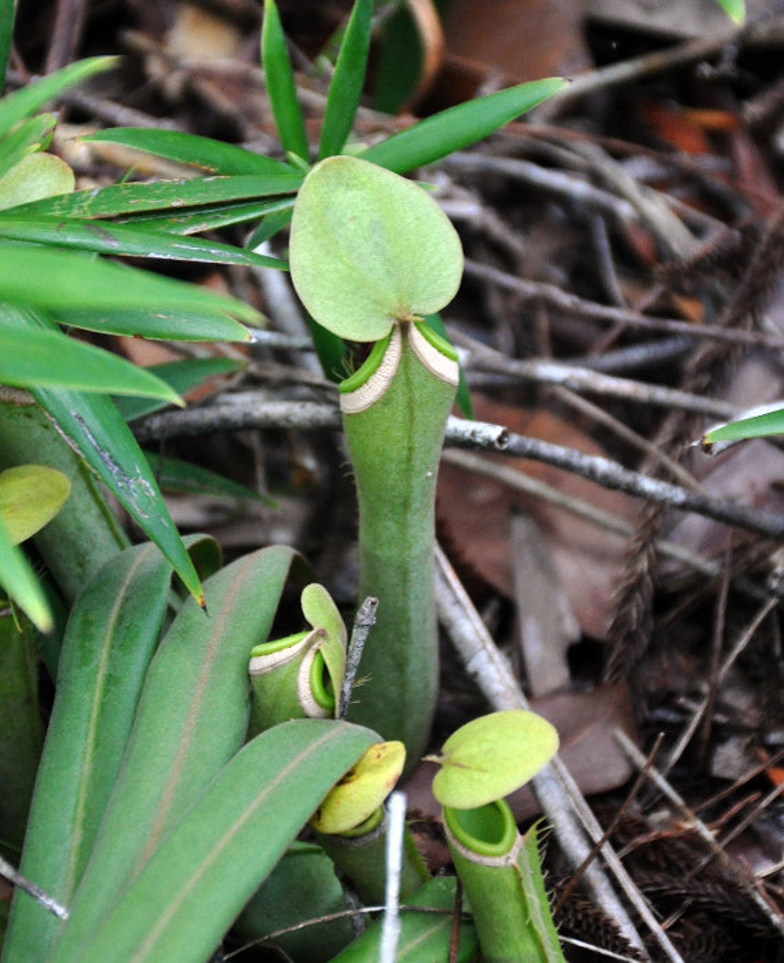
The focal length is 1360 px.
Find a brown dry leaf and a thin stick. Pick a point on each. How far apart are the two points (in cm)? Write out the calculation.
Brown dry leaf: at (561, 528), depth ≈ 42.1 cm
Thin stick: at (548, 777), depth ≈ 32.6 cm
Offset across the image ≈ 5.8 cm
Depth offset = 42.1 − 32.6 = 9.5 cm
Distance = √(offset across the image² + depth offset²) = √(5.8² + 9.5²) = 11.1 cm
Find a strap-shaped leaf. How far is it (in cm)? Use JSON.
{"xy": [179, 732], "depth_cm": 26.9}
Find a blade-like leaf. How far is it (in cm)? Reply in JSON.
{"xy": [162, 196], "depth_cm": 30.2}
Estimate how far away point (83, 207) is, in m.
0.296
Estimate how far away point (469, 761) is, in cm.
25.4
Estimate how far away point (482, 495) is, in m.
0.426
